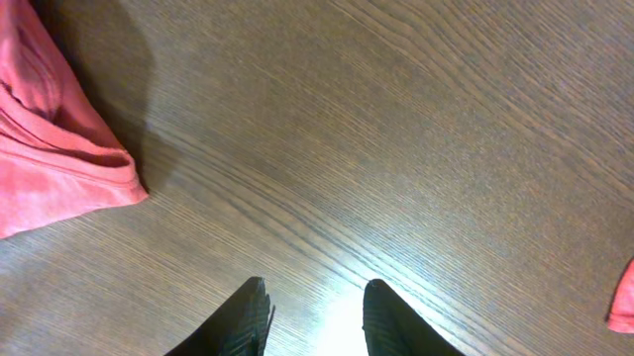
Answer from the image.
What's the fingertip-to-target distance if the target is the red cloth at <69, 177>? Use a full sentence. The distance from the fingertips to the red cloth at <69, 177> is 21.5 centimetres.
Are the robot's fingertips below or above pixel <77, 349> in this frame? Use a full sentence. In the frame, the robot's fingertips are above pixel <77, 349>.
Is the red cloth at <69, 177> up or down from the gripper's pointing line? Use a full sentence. In the gripper's frame, the vertical direction toward the red cloth at <69, 177> is down.
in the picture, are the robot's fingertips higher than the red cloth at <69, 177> No.
